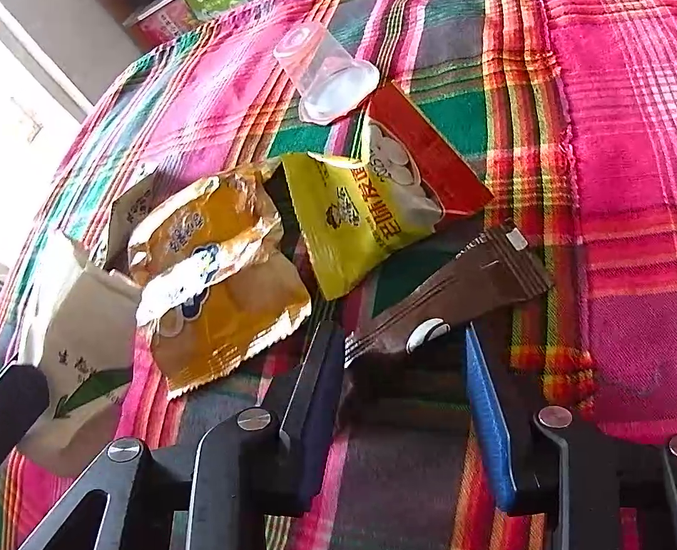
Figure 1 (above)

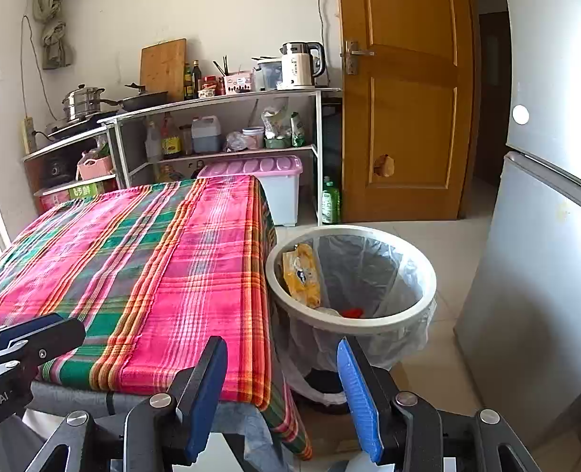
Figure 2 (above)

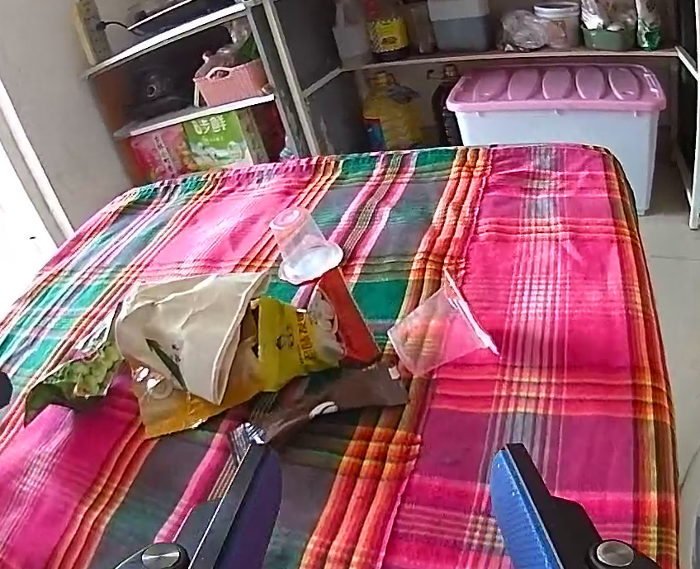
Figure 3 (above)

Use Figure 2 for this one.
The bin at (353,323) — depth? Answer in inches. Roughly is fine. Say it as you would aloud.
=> Twelve inches
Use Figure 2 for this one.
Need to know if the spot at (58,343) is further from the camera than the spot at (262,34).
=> No
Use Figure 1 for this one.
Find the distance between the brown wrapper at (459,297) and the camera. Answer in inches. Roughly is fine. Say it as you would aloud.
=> Five inches
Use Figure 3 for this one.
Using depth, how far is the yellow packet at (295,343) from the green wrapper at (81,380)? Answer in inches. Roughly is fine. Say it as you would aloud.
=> Six inches
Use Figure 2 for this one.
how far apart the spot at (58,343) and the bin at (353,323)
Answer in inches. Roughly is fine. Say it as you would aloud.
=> Eleven inches
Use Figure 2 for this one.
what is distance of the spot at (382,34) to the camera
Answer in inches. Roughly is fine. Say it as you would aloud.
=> Forty-five inches
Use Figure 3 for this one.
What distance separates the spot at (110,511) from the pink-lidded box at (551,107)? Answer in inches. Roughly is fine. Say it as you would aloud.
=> Forty-five inches
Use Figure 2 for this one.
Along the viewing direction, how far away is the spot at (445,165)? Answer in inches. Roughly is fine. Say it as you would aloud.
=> Fifty-eight inches
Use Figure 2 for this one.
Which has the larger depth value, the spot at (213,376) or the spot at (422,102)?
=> The spot at (422,102)
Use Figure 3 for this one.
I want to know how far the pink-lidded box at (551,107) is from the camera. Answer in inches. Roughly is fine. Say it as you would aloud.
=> Forty-two inches
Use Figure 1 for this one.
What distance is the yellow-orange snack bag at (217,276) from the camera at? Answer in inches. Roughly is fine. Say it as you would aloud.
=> Seven inches
